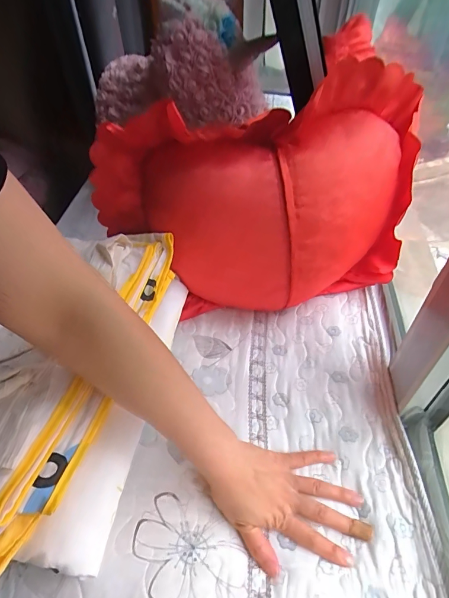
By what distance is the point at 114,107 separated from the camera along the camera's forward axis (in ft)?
2.237

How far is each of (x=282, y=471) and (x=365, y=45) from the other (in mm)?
813

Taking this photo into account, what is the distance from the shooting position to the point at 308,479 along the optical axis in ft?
1.351

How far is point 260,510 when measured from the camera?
384 mm

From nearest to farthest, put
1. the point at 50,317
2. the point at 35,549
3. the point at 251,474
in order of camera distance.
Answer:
the point at 50,317
the point at 35,549
the point at 251,474

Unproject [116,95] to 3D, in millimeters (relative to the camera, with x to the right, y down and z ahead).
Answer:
(-190, -362, 671)

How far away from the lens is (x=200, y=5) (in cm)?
52.6

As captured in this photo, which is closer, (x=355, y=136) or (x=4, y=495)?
(x=4, y=495)

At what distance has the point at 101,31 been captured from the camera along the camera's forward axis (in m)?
0.883

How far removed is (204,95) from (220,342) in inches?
14.55

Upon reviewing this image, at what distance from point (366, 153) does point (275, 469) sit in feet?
1.310

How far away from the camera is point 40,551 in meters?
0.328

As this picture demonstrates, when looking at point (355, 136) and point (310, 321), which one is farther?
point (310, 321)

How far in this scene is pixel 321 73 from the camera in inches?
19.13

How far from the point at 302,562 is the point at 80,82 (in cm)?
106.8

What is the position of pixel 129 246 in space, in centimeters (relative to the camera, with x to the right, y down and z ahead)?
(-11.6, -6.5, 46.2)

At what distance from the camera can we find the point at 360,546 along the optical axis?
37.3 centimetres

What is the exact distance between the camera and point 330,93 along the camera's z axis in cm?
44.2

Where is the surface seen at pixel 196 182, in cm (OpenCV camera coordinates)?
(-3.3, -13.9, 45.1)

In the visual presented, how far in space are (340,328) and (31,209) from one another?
0.435 m

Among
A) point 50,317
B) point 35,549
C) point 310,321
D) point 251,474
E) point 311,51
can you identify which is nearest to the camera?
point 50,317

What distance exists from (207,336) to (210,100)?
0.349 meters

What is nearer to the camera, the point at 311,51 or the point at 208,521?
the point at 208,521
